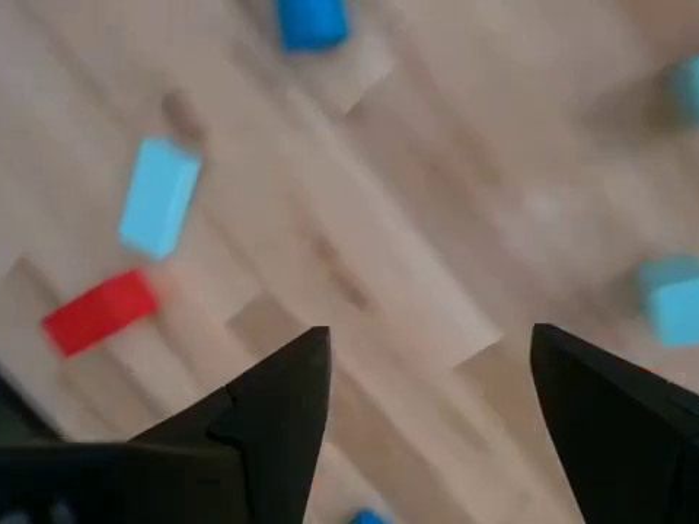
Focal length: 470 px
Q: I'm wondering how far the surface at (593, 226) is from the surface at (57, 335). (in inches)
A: 12.4 in
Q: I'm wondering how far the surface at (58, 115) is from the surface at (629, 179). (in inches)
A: 12.4 in
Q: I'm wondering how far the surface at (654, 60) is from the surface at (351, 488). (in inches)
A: 11.6 in
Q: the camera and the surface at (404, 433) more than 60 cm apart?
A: no
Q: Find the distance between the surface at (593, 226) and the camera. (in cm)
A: 22.0 cm
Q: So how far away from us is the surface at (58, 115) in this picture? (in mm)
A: 292 mm
